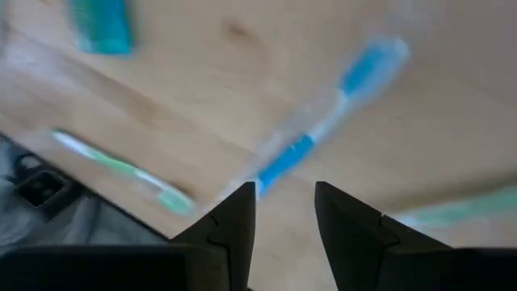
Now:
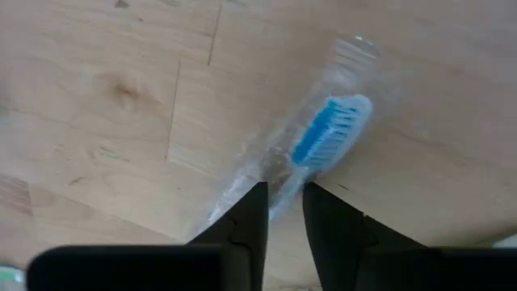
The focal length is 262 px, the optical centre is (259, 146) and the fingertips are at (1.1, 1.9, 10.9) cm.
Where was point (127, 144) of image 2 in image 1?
[234, 75]
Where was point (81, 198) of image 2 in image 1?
[191, 116]
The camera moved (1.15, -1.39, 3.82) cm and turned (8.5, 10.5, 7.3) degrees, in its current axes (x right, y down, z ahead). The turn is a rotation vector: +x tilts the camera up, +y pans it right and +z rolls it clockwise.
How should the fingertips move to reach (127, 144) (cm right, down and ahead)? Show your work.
Same point in image 1: (234, 75)
Lens distortion: small
With the camera's turn undone = (234, 75) rotated by (-8.5, -10.5, -7.3) degrees = (179, 120)
Parallax in x = 179 - 127 = 52 px
Pixels from centre = 179 - 259 = -80 px
Depth = (focal length · move right - pixels from centre · move ahead) / parallax = (262 · 1.15 - (-80) · 3.82) / 52 = (301.3 - (-305.6)) / 52 = 606.9 / 52 = 11.7 cm
Right of the camera = (x - centre x) · depth / focal length = (127 - 259) · 11.7 / 262 = -5.9 cm
Down from the camera = (y - centre y) · depth / focal length = (144 - 146) · 11.7 / 262 = -0.1 cm
From the fingertips = (right, down, depth) - fingertips = (-5.9, -0.1, 11.7) - (1.1, 1.9, 10.9) = (-7.0, -2.0, 0.8) cm
Between the fingers? no
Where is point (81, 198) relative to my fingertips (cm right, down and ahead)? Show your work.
Same point in image 1: (191, 116)
Lens distortion: small
With the camera's turn undone = (191, 116) rotated by (-8.5, -10.5, -7.3) degrees = (136, 167)
Parallax in x = 136 - 81 = 55 px
Pixels from centre = 136 - 259 = -123 px
Depth = (focal length · move right - pixels from centre · move ahead) / parallax = (262 · 1.15 - (-123) · 3.82) / 55 = (301.3 - (-469.86)) / 55 = 771.16 / 55 = 14.0 cm
Right of the camera = (x - centre x) · depth / focal length = (81 - 259) · 14.0 / 262 = -9.5 cm
Down from the camera = (y - centre y) · depth / focal length = (198 - 146) · 14.0 / 262 = 2.8 cm
From the fingertips = (right, down, depth) - fingertips = (-9.5, 2.8, 14.0) - (1.1, 1.9, 10.9) = (-10.6, 0.9, 3.1) cm
Between the fingers? no
